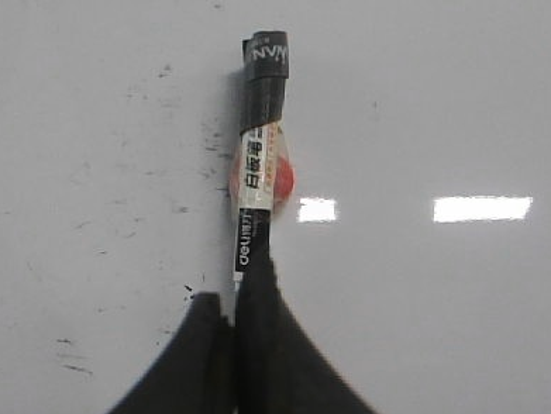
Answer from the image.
[request] Quick one: depth of the marker at [262, 158]?
[reply] 27.6 centimetres
[request] how far away is point [424, 47] from the marker at [262, 158]
[reply] 11.3 centimetres
[request] For point [224, 140] and point [252, 402], whose distance to the camera is larger?
[reply] point [224, 140]
[request] checking depth order, point [424, 47] or point [274, 118] nearer the camera?
[reply] point [274, 118]
[request] What depth does the camera see point [317, 49] at?
[reply] 33.3 centimetres
[request] camera to point [99, 20] distance pls
[reply] 32.9 centimetres
[request] How far back from the lens is point [544, 226]?
[reply] 33.3 centimetres
